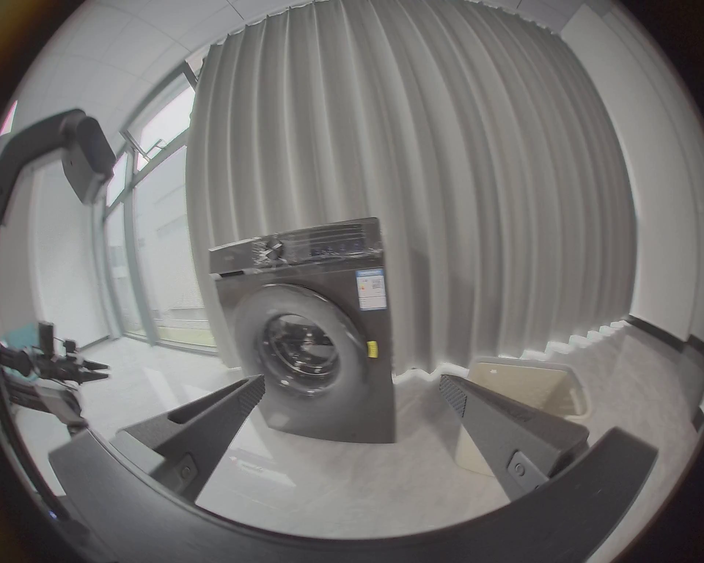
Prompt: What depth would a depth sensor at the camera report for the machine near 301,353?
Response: 664 millimetres

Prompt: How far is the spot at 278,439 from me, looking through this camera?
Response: 668 millimetres

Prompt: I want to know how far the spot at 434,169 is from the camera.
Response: 792 millimetres

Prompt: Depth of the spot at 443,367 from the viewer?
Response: 1019 millimetres

